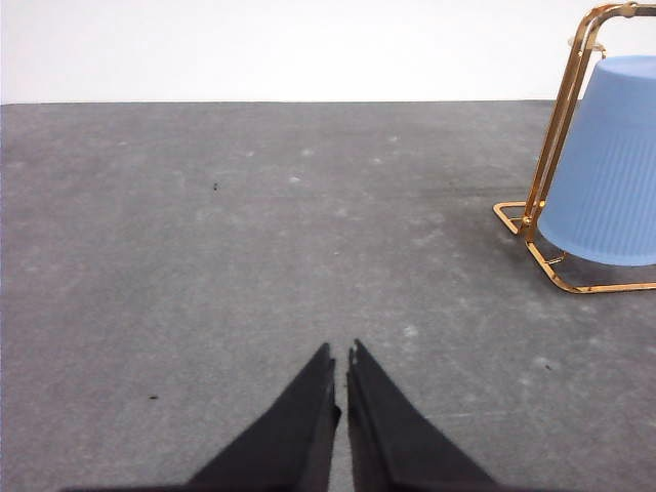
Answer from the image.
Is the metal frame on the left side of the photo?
No, the metal frame is on the right side of the photo.

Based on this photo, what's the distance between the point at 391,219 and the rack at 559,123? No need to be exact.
The distance is about 6 in.

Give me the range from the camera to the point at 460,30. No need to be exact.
Estimated at 26 in.

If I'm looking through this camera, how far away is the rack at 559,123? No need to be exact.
13 in.

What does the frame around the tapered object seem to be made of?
Copper- or gold-coloured metal wire

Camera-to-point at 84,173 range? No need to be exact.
I'd say 19 in.

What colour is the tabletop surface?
Dark grey

